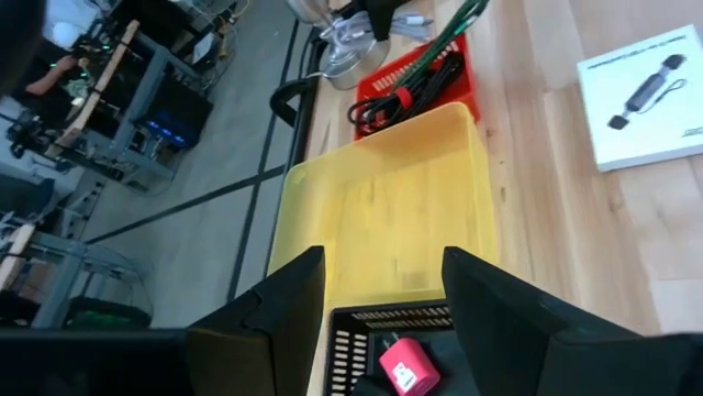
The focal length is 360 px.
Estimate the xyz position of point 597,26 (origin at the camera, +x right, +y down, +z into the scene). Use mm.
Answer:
(253, -181, 365)

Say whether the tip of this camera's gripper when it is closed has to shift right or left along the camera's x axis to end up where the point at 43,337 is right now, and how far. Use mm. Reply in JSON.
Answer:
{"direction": "left", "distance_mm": 41}

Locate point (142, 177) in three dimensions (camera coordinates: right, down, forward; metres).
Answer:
(-2.140, -0.241, 3.572)

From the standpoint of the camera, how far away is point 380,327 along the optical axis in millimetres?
358

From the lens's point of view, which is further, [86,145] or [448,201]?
[86,145]

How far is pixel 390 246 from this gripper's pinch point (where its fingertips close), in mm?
305

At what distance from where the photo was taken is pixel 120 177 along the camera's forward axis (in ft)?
11.29

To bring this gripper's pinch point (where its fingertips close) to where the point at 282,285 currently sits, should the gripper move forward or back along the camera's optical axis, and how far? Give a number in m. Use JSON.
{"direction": "back", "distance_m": 0.032}

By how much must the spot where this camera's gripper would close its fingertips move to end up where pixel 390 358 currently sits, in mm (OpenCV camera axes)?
(22, 120, 205)

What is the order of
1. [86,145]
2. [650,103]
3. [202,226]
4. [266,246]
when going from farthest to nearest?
[86,145]
[202,226]
[266,246]
[650,103]

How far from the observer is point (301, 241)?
48.0cm

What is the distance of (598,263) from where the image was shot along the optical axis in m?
0.28

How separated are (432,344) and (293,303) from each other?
0.964 feet

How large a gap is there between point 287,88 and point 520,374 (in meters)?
0.65

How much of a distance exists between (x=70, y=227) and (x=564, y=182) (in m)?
5.89

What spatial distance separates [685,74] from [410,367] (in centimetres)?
32.5

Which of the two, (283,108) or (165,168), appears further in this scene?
(165,168)

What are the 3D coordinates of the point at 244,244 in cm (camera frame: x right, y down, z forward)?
(-66.0, 26.0, 214.2)

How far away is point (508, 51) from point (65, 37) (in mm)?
3651

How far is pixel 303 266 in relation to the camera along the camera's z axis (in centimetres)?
8.9

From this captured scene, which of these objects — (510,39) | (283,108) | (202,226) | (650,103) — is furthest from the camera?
(202,226)

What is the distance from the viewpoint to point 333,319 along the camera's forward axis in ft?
1.14

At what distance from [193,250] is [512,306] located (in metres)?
2.72

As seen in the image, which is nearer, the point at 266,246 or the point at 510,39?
the point at 510,39

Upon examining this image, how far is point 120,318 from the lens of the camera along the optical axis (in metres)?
2.35

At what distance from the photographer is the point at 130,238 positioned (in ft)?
11.22

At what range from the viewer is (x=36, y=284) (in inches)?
97.01
